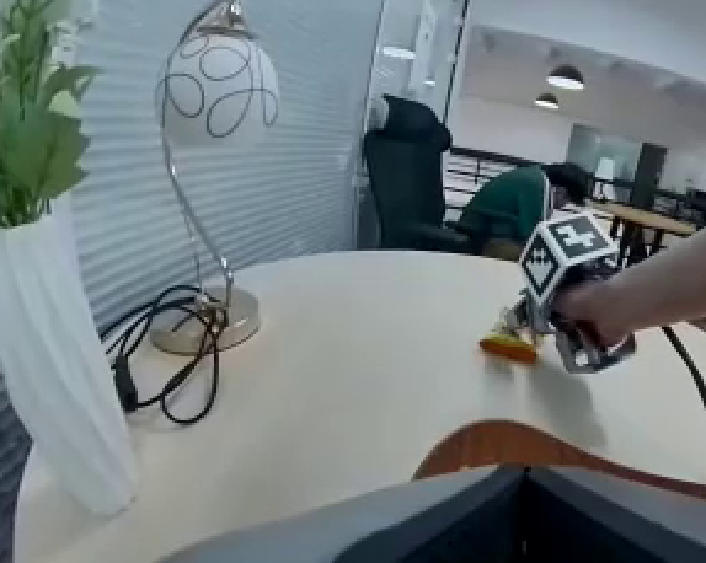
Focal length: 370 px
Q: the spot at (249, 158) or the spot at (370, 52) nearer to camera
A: the spot at (249, 158)
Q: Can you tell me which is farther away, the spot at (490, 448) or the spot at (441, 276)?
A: the spot at (441, 276)
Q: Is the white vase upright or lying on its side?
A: The white vase is standing upright.
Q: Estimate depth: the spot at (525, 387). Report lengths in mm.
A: 400 millimetres
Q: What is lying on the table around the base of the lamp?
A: A black power cord is lying around the base of the lamp.
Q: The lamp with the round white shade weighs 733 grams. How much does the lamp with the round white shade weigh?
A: 733 grams
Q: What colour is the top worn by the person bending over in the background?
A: The person's top is green.
